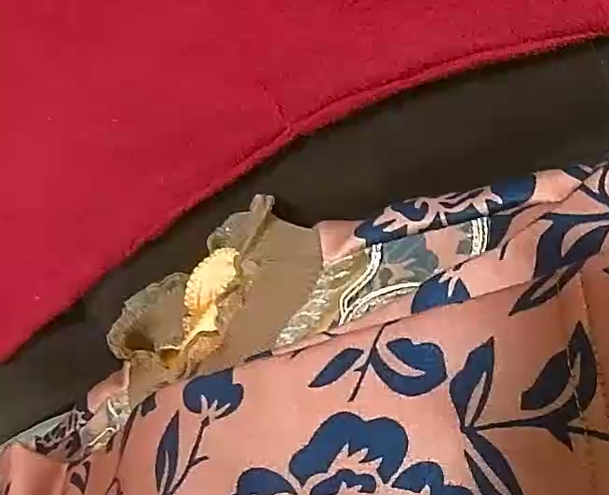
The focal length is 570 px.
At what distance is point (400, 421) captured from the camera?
5.39 inches

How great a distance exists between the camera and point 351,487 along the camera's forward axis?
0.135 metres

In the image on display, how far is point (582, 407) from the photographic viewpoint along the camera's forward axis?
4.40 inches

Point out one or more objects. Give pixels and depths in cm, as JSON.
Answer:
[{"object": "garment", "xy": [404, 491], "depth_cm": 12.6}]

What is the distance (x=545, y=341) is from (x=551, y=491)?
3.6cm

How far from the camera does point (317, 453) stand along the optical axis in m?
0.146

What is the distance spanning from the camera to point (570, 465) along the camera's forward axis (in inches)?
4.20

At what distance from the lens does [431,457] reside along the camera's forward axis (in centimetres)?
12.7

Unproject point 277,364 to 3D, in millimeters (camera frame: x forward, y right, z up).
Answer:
(170, -8, -35)

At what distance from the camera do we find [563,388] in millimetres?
117

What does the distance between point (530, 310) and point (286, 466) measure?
0.078 metres

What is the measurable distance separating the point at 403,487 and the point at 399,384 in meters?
0.027

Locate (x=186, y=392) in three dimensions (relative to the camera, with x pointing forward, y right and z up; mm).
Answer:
(188, -41, -47)

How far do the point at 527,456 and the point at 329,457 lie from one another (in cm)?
5.3

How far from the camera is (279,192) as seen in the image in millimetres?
295
